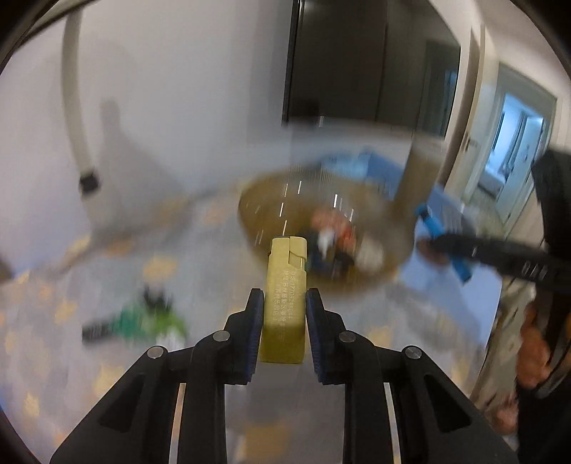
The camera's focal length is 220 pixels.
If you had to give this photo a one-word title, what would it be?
Grasp

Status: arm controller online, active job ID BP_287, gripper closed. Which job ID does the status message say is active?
BP_287

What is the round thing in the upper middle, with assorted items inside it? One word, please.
Bowl

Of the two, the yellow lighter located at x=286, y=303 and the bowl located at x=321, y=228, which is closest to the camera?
The yellow lighter

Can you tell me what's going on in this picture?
Two black gripper fingers hold a small pale yellow object above a table, with a round container of assorted items behind it and a person's dark-sleeved arm at the right.

